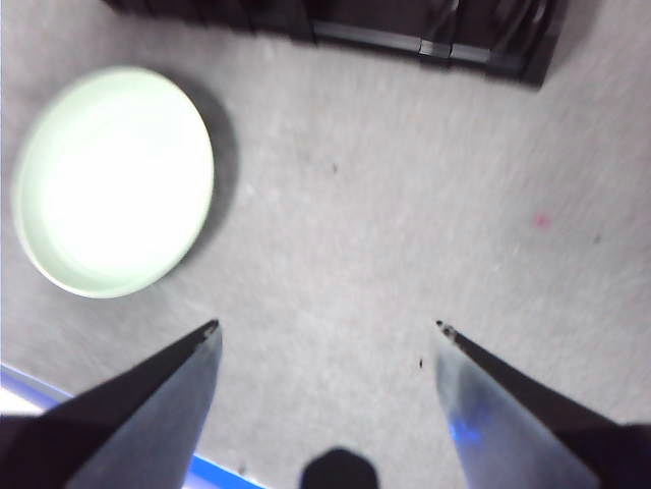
Between the plate rack and the green plate, the object deeper in the scene is the green plate.
The green plate is approximately 20 centimetres in width.
